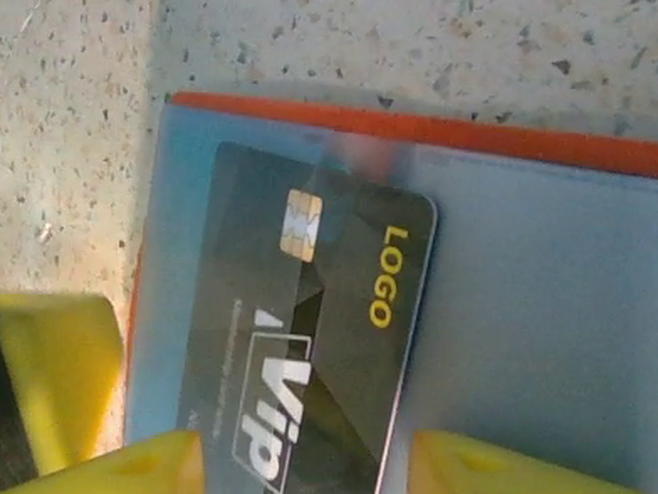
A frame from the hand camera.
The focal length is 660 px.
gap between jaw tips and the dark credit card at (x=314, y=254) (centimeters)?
About 3.5 cm straight-line.
